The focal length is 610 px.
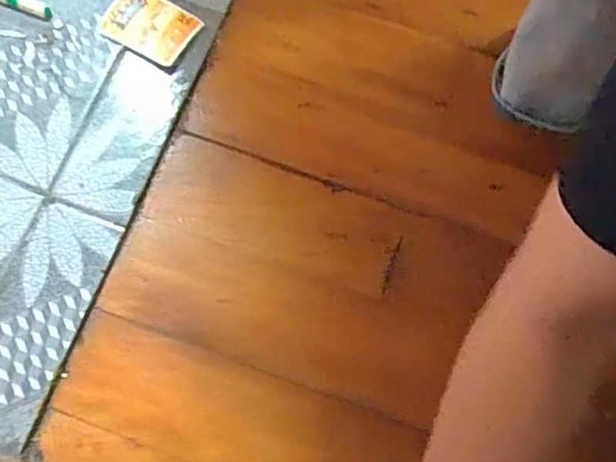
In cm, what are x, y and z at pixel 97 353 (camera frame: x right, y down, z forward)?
(-18.0, 10.5, 51.0)

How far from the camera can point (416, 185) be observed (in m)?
0.58

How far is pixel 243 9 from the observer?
0.61 metres

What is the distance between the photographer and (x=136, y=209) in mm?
549

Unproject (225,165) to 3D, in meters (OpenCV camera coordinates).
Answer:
(-0.078, -0.061, 0.573)

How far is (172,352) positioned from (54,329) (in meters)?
0.10

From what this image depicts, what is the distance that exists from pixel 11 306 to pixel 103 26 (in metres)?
0.29

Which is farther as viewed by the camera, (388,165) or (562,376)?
(388,165)

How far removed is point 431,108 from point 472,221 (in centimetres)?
12.2

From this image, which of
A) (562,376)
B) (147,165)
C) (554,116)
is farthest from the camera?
(147,165)

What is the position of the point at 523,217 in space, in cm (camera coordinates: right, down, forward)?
(18.8, -1.1, 55.2)

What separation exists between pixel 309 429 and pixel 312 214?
0.19m

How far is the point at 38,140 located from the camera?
56.3 cm

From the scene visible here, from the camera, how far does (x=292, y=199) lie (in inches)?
22.32

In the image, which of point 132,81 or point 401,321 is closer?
point 401,321

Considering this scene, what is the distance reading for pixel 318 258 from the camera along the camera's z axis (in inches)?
21.65

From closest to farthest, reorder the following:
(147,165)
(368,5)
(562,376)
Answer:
(562,376)
(147,165)
(368,5)

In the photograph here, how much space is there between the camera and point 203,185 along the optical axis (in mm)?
564

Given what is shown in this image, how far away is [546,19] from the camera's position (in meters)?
0.43

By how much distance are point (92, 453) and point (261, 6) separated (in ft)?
1.45

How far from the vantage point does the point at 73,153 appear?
0.56 m

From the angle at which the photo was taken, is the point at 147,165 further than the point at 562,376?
Yes

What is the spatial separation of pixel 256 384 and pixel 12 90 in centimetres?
36.0
